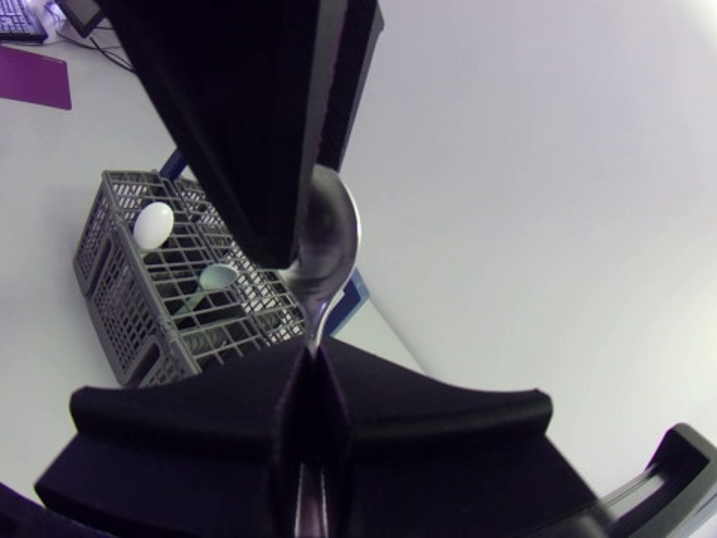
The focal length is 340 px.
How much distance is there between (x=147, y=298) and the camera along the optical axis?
0.196m

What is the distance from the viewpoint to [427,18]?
2.214 feet

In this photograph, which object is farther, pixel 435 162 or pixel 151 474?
pixel 435 162

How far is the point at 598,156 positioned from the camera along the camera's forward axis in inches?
21.97

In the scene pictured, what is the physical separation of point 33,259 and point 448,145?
29.51 inches

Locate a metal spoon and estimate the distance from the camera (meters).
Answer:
(330, 241), 0.093 meters

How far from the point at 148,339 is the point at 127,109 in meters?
0.594

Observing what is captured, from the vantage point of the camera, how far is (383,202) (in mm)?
765

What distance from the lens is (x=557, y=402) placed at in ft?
2.029

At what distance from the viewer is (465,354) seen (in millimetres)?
705

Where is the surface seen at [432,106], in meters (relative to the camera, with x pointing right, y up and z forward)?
(0.177, 0.364, 0.699)

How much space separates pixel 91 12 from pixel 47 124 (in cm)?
41.8

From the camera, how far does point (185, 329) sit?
19.9cm

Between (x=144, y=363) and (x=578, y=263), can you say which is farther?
(x=578, y=263)

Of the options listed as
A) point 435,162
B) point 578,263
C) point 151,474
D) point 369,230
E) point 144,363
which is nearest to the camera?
point 151,474

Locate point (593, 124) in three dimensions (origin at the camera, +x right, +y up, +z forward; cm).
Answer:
(51.8, 29.4, 55.3)

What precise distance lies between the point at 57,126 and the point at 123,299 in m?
0.389

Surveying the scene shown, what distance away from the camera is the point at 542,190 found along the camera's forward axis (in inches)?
24.40
